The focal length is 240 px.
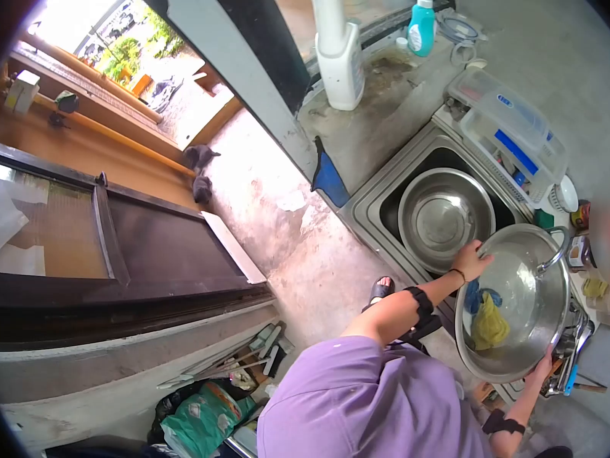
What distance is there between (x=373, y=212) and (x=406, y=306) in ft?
1.16

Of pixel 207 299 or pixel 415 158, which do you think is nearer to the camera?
pixel 415 158

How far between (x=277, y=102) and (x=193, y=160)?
1.84 meters

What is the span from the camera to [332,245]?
1.43 m

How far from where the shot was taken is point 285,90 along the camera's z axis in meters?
0.32

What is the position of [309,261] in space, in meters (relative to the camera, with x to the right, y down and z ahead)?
(0.025, 0.204, 1.456)

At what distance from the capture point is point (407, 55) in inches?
13.89

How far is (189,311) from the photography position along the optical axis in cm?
76.3

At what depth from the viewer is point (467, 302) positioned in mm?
503

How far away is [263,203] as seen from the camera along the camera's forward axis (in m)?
1.67

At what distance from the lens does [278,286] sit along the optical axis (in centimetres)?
149.5

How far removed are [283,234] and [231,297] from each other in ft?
2.03

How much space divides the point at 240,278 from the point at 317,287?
47.7 cm

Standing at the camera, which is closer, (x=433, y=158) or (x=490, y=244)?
(x=490, y=244)

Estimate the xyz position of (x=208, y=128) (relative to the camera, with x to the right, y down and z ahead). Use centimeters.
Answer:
(-89.2, -93.4, 190.0)

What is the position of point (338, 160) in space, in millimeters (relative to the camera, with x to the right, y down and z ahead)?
(67, -142, 466)

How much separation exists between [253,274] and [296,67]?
1233 mm

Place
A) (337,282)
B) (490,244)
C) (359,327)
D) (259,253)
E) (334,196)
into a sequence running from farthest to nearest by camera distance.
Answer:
(259,253) > (337,282) > (334,196) > (490,244) > (359,327)

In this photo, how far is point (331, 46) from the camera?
8.86 inches

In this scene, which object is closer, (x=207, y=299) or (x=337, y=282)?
(x=207, y=299)

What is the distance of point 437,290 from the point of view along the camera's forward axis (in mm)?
384

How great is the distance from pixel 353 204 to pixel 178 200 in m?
1.28

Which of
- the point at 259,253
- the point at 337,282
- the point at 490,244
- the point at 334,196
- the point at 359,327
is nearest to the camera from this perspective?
the point at 359,327
